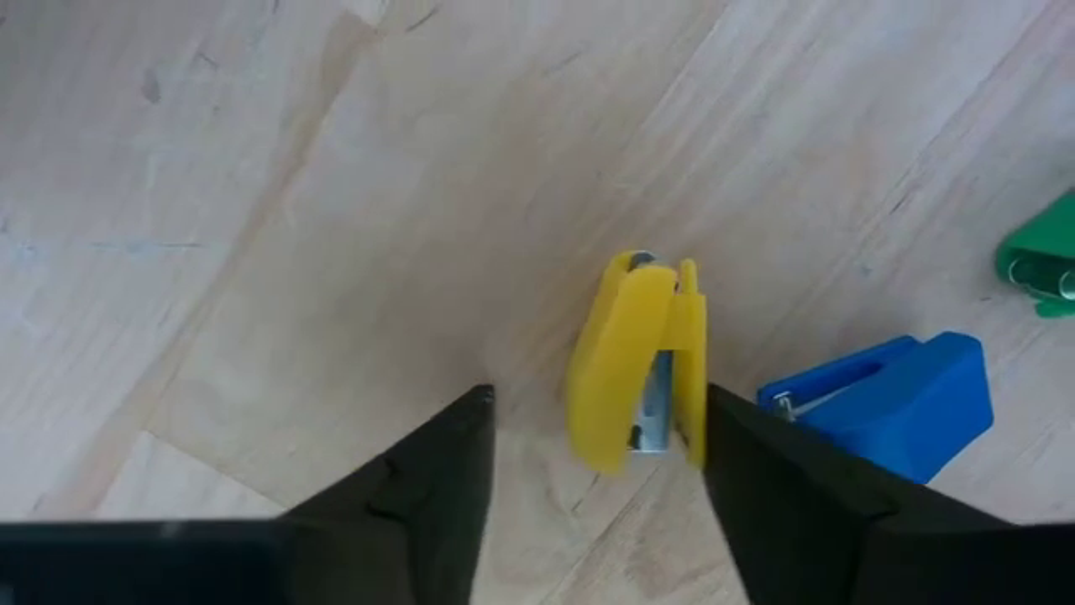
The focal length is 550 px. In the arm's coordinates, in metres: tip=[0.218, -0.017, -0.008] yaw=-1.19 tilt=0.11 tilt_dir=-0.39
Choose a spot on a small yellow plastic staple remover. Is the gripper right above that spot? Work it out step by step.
Small yellow plastic staple remover: at (639, 363)
Where the gripper would land: (592, 403)
Gap right in the picture ~ 0.005 m
Gap up in the picture ~ 0.014 m
Picture right, in the arm's axes = (cos(yaw), sin(yaw)) = (cos(-1.19), sin(-1.19)) = (0.372, -0.928)
Picture up, in the arm's axes = (-sin(yaw), cos(yaw)) = (0.928, 0.372)
Move = gap right * picture right + gap up * picture up = 0.005 * (0.372, -0.928) + 0.014 * (0.928, 0.372) = (0.015, 0.001) m
New position = tip + move = (0.218, -0.017) + (0.015, 0.001) = (0.233, -0.016) m
Length of the move = sqrt(0.015**2 + 0.001**2) = 0.015 m
Lined up (within 0.02 m)? 0.015 < 0.02, so yes
